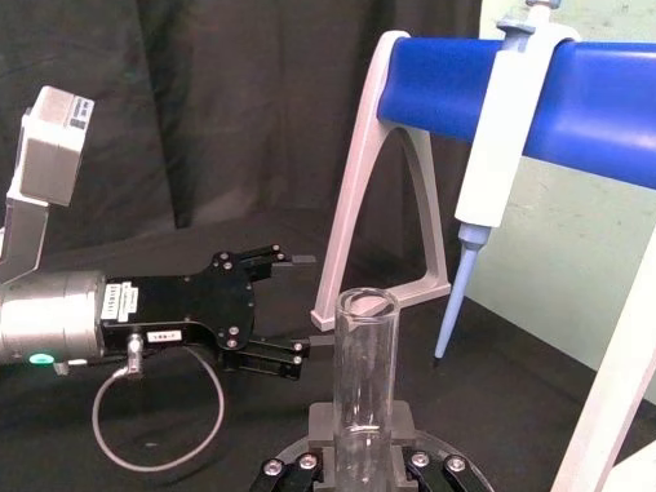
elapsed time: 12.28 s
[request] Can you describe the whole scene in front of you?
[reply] My gripper is holding a clear, open-topped glass tube upright at the bottom of the view. Behind it, a white and blue pipette hangs from a stand with a blue crossbar and pale legs, and another robot arm with a black gripper reaches in from the left. The surface is dark, with dark cloth hanging at the back and a pale green panel on the right.
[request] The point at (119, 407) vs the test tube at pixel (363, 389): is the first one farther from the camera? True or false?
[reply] True
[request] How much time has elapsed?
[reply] 12.28 s
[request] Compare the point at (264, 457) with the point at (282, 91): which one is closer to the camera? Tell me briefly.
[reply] The point at (264, 457), it seems.
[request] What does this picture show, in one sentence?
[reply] A clear glass tube is held upright in a gripper, with a second robot arm to the left and a pipette hanging on a blue and white stand to the right.
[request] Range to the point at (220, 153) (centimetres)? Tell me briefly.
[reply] Estimated at 75.8 cm.
